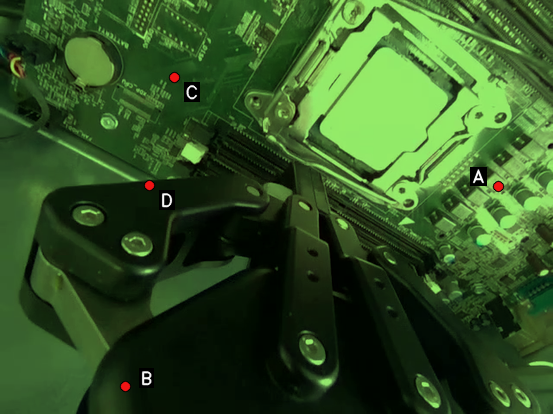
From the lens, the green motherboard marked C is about 15 centimeters away.
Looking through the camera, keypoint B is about 5 centimeters away.
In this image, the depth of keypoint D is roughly 9 centimeters.
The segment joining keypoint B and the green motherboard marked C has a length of 13 centimeters.
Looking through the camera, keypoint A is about 16 centimeters away.
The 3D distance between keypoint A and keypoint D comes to 16 centimeters.
